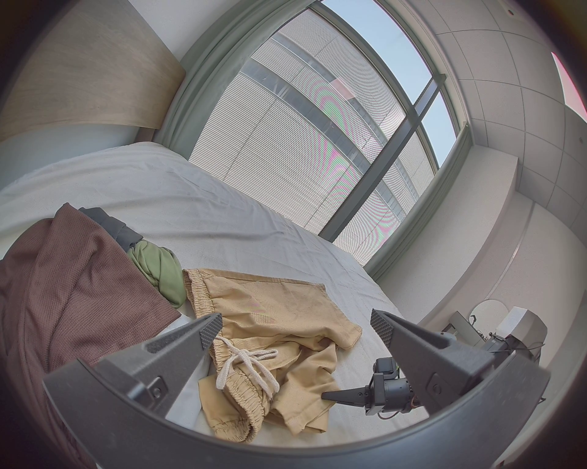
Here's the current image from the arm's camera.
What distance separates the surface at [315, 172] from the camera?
The surface at [315, 172] appears at a camera distance of 126.6 cm.
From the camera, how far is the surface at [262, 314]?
The surface at [262, 314] appears at a camera distance of 24.7 cm.
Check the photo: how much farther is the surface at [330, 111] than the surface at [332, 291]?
The depth gap between the surface at [332, 291] and the farther surface at [330, 111] is 42.7 cm.
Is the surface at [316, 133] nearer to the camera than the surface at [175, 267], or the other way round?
For the surface at [175, 267] versus the surface at [316, 133], closer to the camera is the surface at [175, 267].
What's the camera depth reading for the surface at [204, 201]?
Looking through the camera, the surface at [204, 201] is about 55.5 cm away.
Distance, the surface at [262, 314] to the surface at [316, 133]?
The segment joining the surface at [262, 314] and the surface at [316, 133] has a length of 128.3 cm.
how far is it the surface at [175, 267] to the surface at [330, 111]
Taking depth into account, the surface at [175, 267] and the surface at [330, 111] are 141.1 cm apart.
